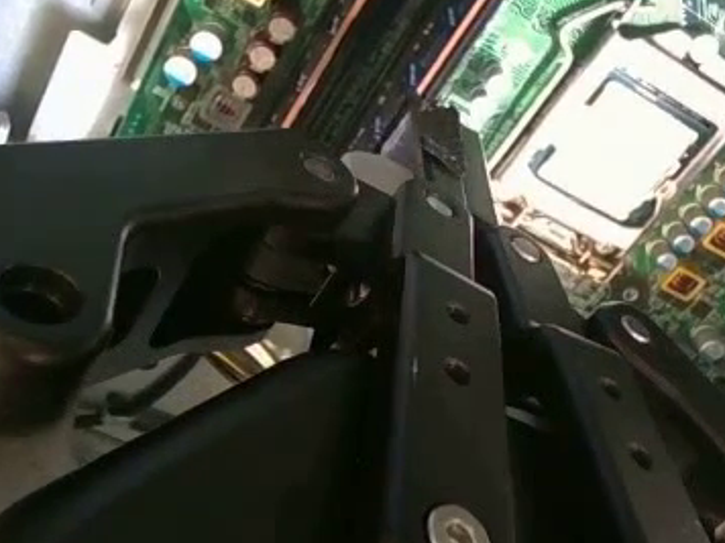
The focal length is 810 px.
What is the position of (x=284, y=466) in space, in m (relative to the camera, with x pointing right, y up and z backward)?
(-0.007, -0.017, -0.073)

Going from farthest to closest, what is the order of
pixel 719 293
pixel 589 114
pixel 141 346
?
pixel 719 293
pixel 589 114
pixel 141 346

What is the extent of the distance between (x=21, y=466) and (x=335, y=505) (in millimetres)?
26

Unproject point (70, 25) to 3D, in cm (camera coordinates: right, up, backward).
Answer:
(-8.1, 6.8, -22.0)

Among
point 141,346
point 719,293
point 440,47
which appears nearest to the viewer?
point 141,346

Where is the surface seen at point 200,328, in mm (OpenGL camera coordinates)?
(-21, -7, -106)

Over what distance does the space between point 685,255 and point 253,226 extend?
0.556ft

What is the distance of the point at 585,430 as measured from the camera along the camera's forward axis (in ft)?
0.279

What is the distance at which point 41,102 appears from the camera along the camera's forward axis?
22.2 cm

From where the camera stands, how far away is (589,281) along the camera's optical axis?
242 mm

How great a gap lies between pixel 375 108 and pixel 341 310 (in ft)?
0.336

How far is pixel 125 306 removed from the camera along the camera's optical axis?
0.094 m

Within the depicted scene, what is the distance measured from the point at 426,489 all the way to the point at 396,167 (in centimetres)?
7.5

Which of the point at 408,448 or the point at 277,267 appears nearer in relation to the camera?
the point at 408,448

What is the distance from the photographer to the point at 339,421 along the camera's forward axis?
0.081 metres

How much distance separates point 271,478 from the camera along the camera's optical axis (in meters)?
0.072

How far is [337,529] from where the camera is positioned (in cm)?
7.0

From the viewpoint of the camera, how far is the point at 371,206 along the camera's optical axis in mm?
120

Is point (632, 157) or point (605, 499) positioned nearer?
point (605, 499)

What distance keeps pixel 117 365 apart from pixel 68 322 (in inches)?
0.95

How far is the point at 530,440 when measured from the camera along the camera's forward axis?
0.298 feet

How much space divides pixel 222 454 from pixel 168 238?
0.029 meters

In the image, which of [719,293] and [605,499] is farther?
[719,293]
